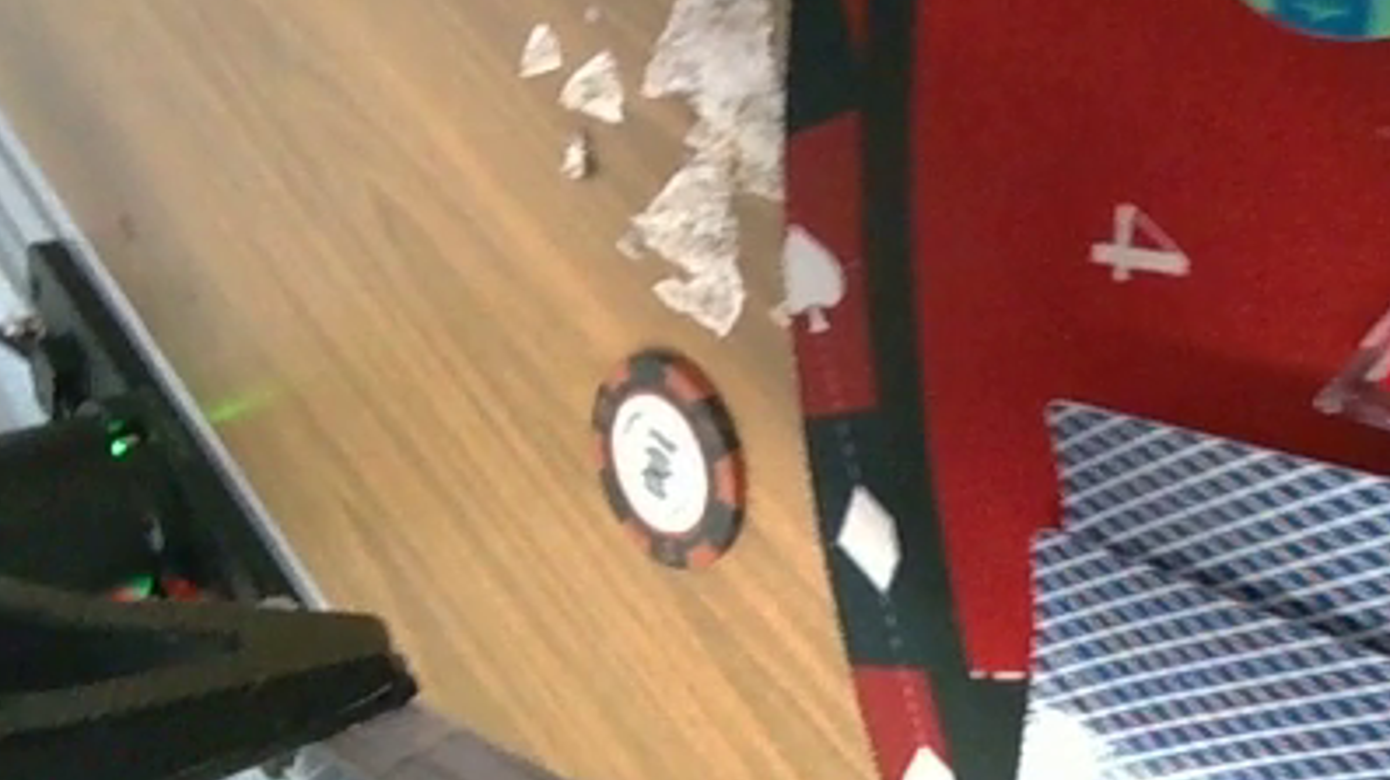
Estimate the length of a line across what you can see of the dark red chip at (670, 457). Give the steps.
Real size ≈ 3.9 cm
Edges: (655, 353), (686, 564)
Size in pixels = √((686 − 655)² + (564 − 353)²) = 213 px
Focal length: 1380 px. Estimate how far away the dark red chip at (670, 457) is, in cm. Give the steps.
Depth = focal length × real size / size in pixels = 1380 × 3.9 / 213 = 25.3 cm
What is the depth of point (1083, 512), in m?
0.179
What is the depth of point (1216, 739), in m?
0.173
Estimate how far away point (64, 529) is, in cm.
40.2
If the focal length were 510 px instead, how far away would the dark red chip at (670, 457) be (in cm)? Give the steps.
Depth = focal length × real size / size in pixels = 510 × 3.9 / 213 = 9.3 cm
